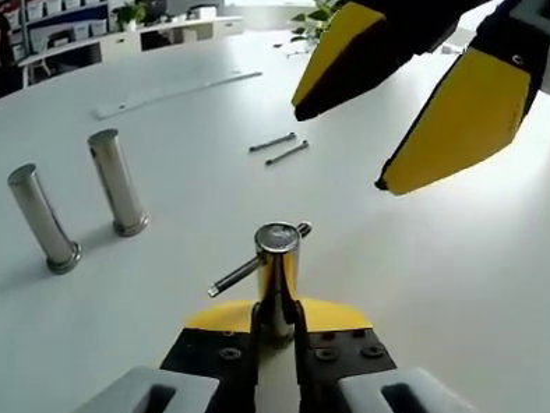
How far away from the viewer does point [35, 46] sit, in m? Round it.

2.87 meters

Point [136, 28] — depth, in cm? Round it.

246 centimeters

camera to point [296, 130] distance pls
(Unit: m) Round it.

0.30 meters

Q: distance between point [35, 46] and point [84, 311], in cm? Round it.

508 centimeters

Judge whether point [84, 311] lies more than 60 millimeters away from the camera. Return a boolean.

true

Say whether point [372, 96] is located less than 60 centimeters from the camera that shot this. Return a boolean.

true

